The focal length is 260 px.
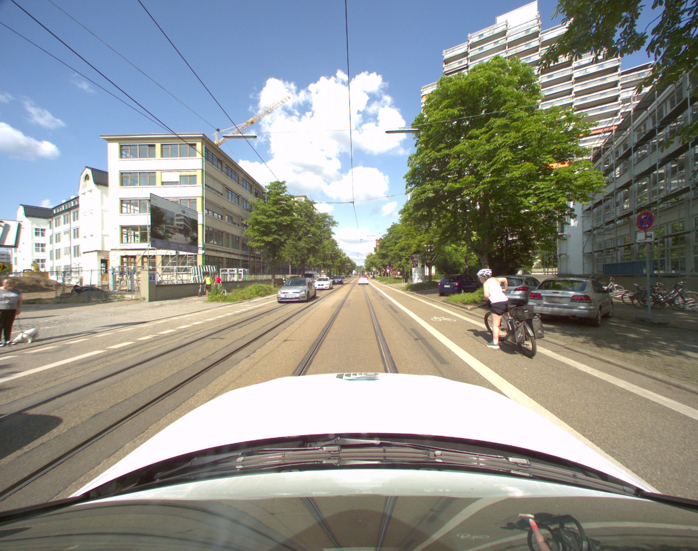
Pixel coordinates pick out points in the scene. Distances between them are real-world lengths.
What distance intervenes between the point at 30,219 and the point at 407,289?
97.5 m

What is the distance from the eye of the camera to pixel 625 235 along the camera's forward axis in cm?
1936

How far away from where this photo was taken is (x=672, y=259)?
14569 mm

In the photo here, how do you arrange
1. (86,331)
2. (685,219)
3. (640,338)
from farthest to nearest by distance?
(685,219)
(86,331)
(640,338)

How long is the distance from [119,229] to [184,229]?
25.9 m

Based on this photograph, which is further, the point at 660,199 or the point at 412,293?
the point at 412,293

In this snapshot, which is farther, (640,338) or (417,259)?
(417,259)

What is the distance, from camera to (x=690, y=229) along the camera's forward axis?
11606mm

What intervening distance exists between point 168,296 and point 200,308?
19.4 feet

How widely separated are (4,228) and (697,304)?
888 inches

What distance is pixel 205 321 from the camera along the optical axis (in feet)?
30.0

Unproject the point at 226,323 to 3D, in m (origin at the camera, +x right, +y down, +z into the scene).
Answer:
(-4.17, 1.61, 8.57)

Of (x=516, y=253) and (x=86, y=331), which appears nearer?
(x=86, y=331)

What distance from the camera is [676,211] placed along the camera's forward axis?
13945 mm

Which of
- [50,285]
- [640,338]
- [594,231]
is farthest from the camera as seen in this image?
[50,285]

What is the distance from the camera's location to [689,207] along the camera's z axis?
12967 millimetres

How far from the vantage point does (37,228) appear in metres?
67.5

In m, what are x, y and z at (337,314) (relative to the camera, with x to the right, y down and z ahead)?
(-0.65, 1.56, 10.15)

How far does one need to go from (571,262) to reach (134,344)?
109ft

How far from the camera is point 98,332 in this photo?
26.1 ft

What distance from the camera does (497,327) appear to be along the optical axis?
5.51m

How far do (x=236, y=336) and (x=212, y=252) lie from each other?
37415mm

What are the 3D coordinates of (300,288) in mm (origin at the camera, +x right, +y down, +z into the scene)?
(-3085, 844, 14989)
